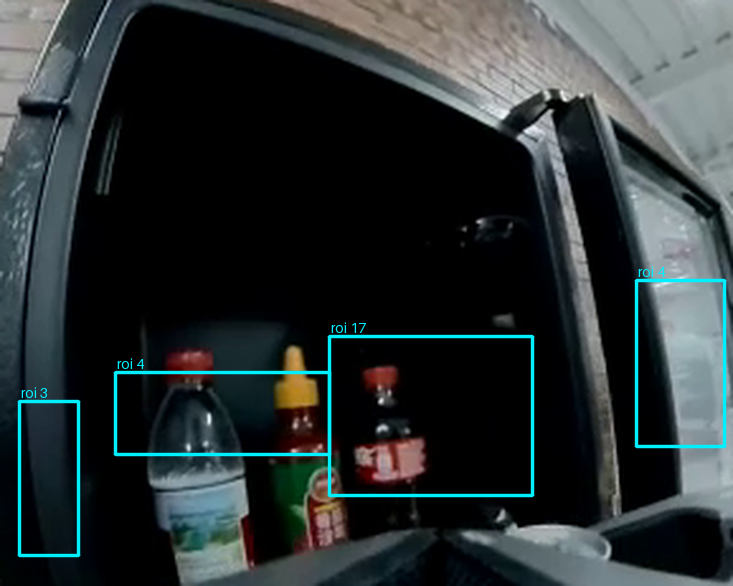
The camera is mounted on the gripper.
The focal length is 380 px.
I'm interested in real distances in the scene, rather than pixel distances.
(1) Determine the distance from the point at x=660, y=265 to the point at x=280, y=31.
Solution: 406mm
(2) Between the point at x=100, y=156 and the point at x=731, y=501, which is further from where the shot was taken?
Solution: The point at x=100, y=156
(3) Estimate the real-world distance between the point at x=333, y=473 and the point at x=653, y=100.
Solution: 3356mm
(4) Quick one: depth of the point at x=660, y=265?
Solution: 344mm
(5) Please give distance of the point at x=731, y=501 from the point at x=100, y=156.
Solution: 333mm
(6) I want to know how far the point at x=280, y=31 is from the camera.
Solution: 215mm
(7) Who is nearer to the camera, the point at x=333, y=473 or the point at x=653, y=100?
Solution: The point at x=333, y=473
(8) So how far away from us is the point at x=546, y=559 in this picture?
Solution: 71mm
